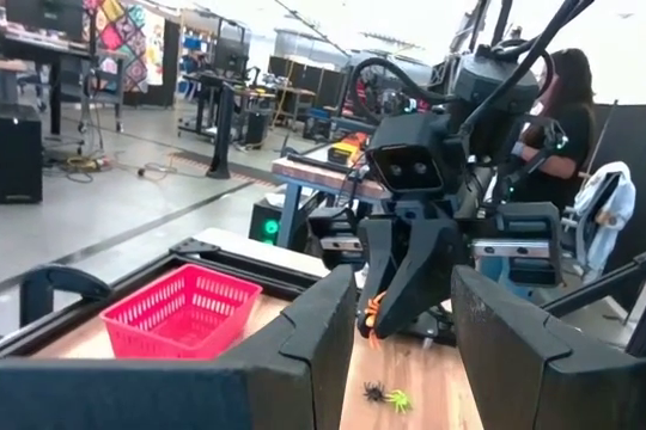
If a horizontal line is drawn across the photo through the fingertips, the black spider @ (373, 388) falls below it.
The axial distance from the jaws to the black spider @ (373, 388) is 27 centimeters.
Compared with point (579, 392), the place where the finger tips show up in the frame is higher.
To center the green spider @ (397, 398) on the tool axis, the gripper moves 2 centimeters to the right and 30 centimeters down.
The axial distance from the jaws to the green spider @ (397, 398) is 26 centimeters.
